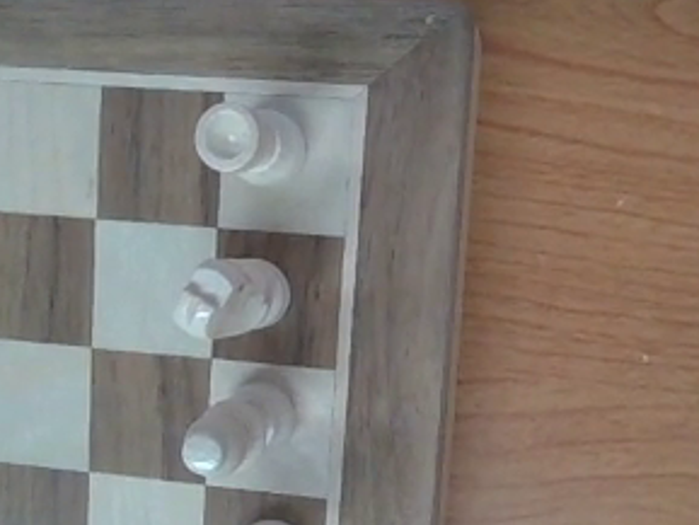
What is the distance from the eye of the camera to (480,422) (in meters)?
0.236

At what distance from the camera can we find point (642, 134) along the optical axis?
0.226 m

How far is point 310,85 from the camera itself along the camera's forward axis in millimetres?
217

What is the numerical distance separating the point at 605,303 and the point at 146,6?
128 mm

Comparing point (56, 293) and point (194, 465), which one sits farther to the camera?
point (56, 293)

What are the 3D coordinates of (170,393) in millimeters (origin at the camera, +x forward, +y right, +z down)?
(227, -42, 31)

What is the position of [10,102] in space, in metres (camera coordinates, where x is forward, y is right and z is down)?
(0.232, -0.079, -0.037)

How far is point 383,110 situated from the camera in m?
0.214

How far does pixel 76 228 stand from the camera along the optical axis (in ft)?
0.755

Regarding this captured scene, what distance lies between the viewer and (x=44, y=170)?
0.758 ft

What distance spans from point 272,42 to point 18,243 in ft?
0.255

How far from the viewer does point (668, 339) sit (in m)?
0.226

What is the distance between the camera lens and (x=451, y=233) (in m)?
0.212

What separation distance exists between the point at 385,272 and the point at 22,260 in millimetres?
88

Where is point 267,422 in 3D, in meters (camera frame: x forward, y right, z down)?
(0.207, -0.018, 0.035)

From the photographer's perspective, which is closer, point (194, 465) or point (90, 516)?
point (194, 465)

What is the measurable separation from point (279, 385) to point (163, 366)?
0.093 ft

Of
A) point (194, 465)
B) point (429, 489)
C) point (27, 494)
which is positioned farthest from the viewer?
point (27, 494)

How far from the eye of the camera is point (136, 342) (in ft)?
0.748

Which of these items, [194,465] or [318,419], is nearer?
[194,465]

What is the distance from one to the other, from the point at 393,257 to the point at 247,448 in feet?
0.178

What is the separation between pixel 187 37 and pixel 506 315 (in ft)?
0.327

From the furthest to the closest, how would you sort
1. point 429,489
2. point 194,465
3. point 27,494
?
point 27,494
point 429,489
point 194,465
